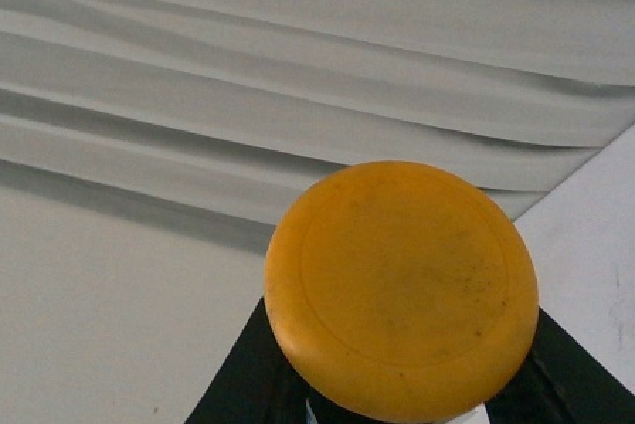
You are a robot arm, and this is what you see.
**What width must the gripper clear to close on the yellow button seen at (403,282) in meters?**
0.035

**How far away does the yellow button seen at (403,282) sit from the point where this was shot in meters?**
0.071

